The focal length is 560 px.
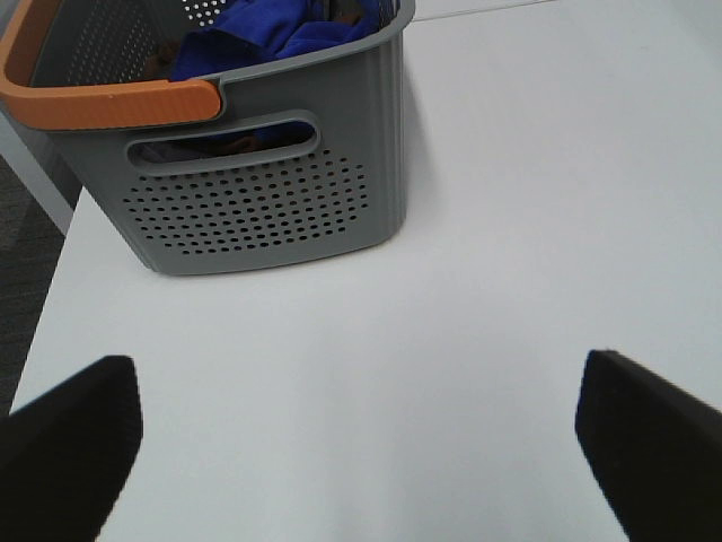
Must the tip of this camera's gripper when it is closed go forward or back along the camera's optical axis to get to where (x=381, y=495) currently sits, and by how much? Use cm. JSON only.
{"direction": "forward", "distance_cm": 22.1}

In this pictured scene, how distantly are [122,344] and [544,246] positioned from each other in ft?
1.118

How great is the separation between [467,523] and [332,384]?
0.403 ft

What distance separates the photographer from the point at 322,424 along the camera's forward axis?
1.228 ft

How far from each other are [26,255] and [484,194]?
138.8 centimetres

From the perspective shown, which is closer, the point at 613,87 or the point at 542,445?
the point at 542,445

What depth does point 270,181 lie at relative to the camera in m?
0.381

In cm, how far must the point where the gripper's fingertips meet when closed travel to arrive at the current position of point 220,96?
23.8

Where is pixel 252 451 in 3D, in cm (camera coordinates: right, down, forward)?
(-7.0, 13.4, 36.8)

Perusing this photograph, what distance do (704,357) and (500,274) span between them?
14.5 centimetres

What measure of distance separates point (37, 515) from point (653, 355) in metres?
0.390

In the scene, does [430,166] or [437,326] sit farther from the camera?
[430,166]

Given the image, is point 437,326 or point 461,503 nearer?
point 461,503

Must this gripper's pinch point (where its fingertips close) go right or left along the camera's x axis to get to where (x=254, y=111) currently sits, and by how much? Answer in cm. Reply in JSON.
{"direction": "left", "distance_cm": 6.1}

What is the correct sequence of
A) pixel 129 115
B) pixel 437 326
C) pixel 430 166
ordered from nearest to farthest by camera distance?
1. pixel 129 115
2. pixel 437 326
3. pixel 430 166

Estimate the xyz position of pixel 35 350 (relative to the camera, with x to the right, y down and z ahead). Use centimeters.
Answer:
(-25.1, 8.1, 43.7)

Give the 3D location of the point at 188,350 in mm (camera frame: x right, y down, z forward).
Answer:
(-128, 79, 422)

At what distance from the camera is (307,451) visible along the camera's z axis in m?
0.364

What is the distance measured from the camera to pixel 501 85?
59.4 centimetres

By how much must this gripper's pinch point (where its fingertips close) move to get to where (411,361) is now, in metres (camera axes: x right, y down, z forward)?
(0.037, 0.051, 0.276)

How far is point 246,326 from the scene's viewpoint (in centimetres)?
43.1

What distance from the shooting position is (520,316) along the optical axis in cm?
41.2

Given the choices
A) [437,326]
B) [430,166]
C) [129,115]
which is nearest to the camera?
[129,115]

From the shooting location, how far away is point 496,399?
1.225 ft

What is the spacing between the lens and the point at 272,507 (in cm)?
34.4

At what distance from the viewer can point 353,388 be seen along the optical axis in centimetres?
38.8

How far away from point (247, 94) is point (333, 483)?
241 millimetres
